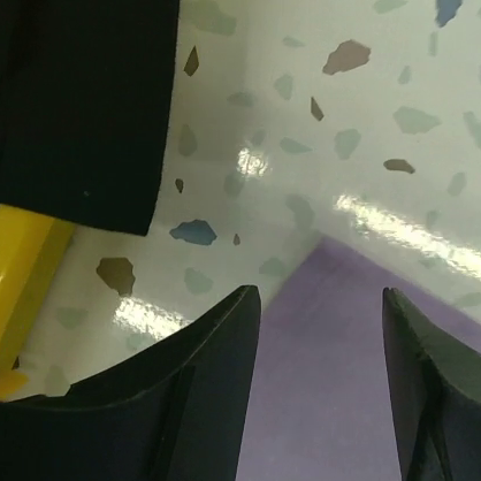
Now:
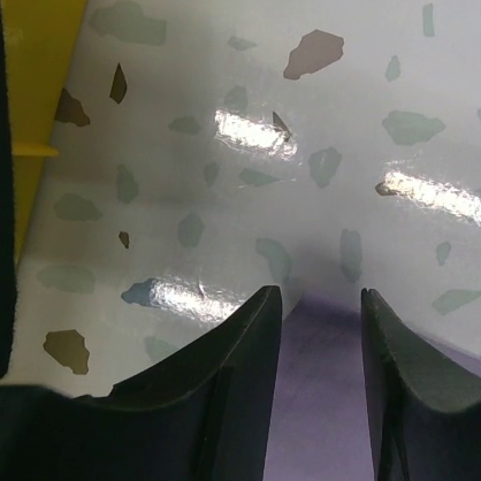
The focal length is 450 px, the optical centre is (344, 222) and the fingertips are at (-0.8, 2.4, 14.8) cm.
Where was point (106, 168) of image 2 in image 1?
[173, 126]
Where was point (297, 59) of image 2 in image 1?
[334, 60]
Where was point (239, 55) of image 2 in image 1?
[290, 52]
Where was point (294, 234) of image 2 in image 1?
[318, 194]
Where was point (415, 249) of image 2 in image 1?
[411, 214]
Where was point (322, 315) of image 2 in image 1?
[334, 261]
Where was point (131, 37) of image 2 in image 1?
[207, 27]
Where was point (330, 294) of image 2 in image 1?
[342, 244]
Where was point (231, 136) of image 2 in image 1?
[277, 112]
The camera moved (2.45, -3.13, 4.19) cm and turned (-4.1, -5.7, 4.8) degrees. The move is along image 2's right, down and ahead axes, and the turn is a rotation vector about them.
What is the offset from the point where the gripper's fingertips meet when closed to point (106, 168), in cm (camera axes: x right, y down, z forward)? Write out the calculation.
In image 1: (173, 126)
Lens distortion: small
With the camera's turn undone = (173, 126) rotated by (4.1, 5.7, -4.8) degrees = (212, 108)
Shift in x = 212 - 106 = 106 px
Pixels from centre = 212 - 344 = -132 px
Depth = (focal length * move right - pixels from centre * move ahead) / shift = (450 * 2.45 - (-132) * 4.19) / 106 = (1102.5 - (-553.08)) / 106 = 1655.58 / 106 = 15.6 cm
Right of the camera = (x - centre x) * depth / focal length = (106 - 344) * 15.6 / 450 = -8.3 cm
Down from the camera = (y - centre y) * depth / focal length = (168 - 222) * 15.6 / 450 = -1.9 cm
Offset = (right, down, depth) - fingertips = (-8.3, -1.9, 15.6) - (-0.8, 2.4, 14.8) = (-7.5, -4.3, 0.8) cm
Between the fingers? no
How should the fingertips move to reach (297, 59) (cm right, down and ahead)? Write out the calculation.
In image 1: (334, 60)
Lens distortion: small
With the camera's turn undone = (334, 60) rotated by (4.1, 5.7, -4.8) degrees = (364, 22)
Shift in x = 364 - 297 = 67 px
Pixels from centre = 364 - 344 = 20 px
Depth = (focal length * move right - pixels from centre * move ahead) / shift = (450 * 2.45 - 20 * 4.19) / 67 = (1102.5 - 83.8) / 67 = 1018.7 / 67 = 15.2 cm
Right of the camera = (x - centre x) * depth / focal length = (297 - 344) * 15.2 / 450 = -1.6 cm
Down from the camera = (y - centre y) * depth / focal length = (59 - 222) * 15.2 / 450 = -5.5 cm
Offset = (right, down, depth) - fingertips = (-1.6, -5.5, 15.2) - (-0.8, 2.4, 14.8) = (-0.8, -7.9, 0.4) cm
Between the fingers? no
